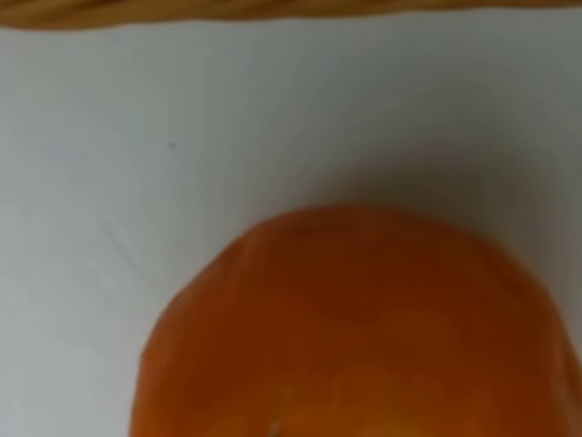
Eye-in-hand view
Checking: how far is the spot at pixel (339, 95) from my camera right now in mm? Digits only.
181
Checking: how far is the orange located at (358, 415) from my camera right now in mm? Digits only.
135
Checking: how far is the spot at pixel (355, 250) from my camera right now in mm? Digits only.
146
